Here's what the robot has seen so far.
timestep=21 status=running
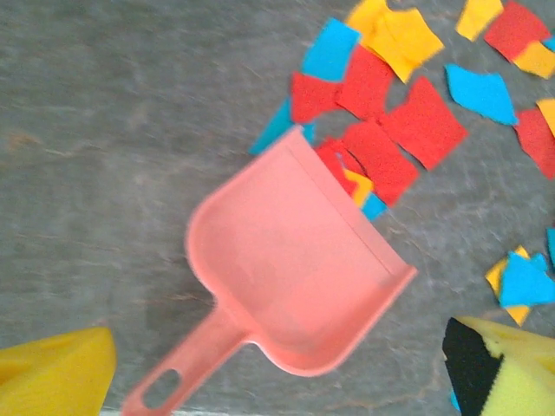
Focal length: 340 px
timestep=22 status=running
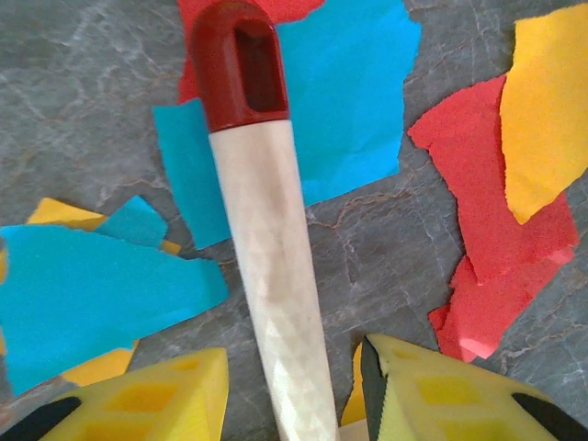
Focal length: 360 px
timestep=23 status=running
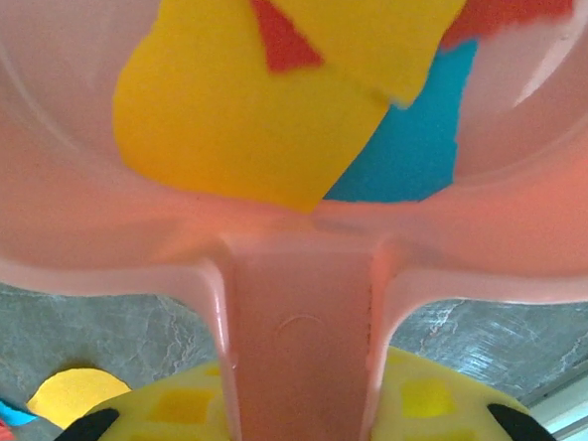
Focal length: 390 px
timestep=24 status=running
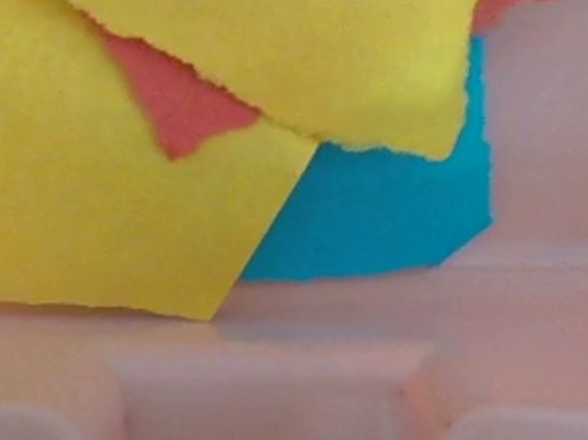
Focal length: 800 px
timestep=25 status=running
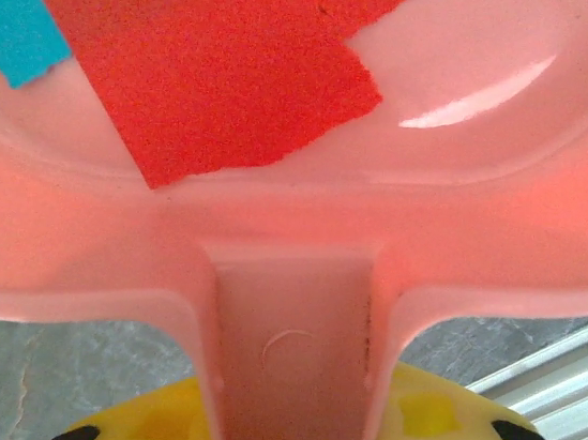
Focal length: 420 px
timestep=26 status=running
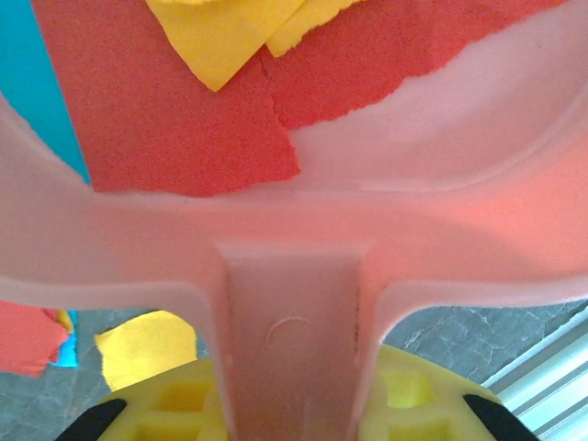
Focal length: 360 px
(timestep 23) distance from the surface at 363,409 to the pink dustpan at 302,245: 1.2 in
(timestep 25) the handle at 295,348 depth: 2.5 in
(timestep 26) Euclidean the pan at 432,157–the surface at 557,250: 1.1 in
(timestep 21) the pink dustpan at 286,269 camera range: 9.8 in
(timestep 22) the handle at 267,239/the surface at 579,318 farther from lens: The surface at 579,318
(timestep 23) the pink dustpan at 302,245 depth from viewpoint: 2.4 in
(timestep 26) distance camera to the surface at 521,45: 2.7 in
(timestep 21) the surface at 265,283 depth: 9.6 in
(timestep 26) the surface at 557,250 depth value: 2.4 in
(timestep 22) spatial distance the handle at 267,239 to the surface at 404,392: 2.0 in
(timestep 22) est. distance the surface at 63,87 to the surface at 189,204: 1.8 in
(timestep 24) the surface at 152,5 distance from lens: 2.9 in
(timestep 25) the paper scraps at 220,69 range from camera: 2.7 in
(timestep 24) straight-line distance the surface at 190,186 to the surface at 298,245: 0.5 in
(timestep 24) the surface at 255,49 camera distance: 2.9 in
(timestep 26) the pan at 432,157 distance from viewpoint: 3.0 in
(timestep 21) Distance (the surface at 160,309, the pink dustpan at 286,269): 3.6 in
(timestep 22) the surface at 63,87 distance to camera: 3.9 in
